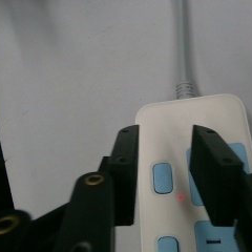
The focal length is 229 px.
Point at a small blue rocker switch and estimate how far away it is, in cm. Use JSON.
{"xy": [162, 176], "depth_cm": 13.7}
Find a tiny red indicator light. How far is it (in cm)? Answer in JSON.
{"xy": [180, 199], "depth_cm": 13.2}
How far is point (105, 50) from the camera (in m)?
0.207
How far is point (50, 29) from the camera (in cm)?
22.9
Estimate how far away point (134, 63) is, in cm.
19.6
